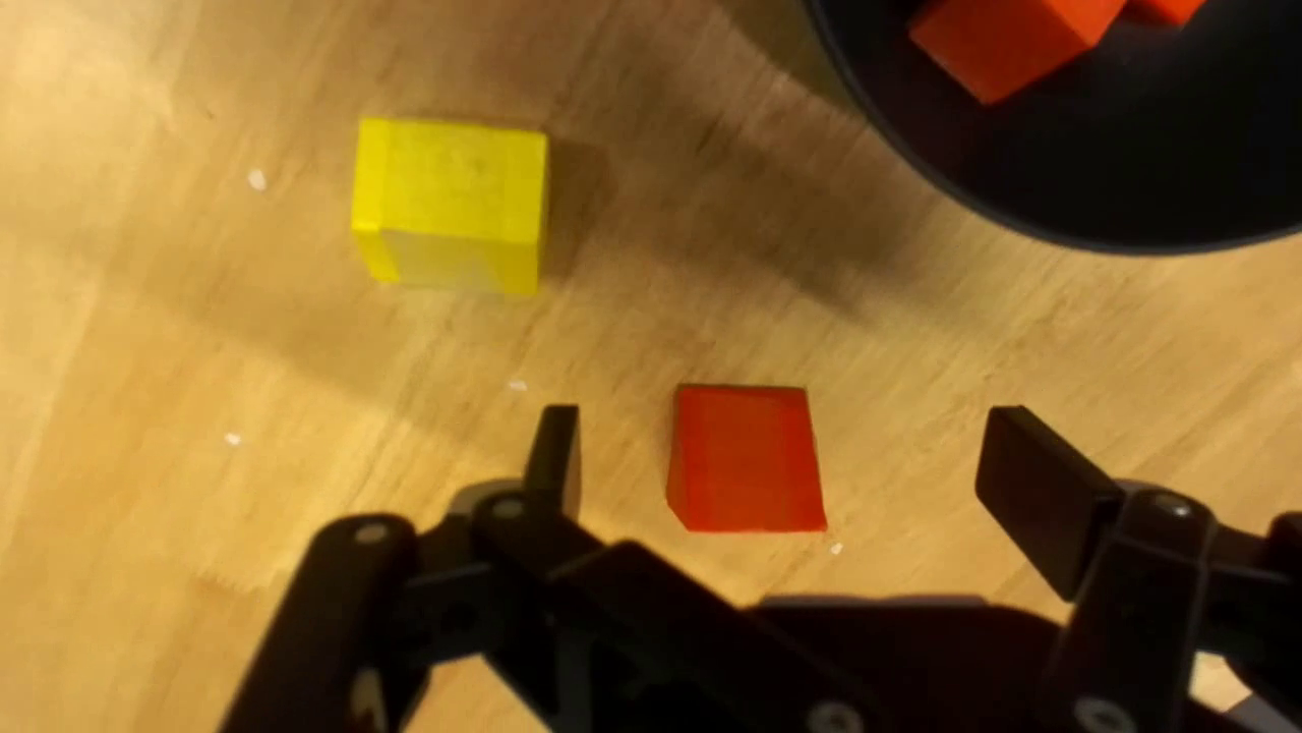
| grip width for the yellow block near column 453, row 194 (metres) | 0.041 |
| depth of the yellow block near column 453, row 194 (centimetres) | 16.2 |
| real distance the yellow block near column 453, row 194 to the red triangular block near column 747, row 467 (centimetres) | 10.9 |
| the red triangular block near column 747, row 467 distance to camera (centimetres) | 21.3 |
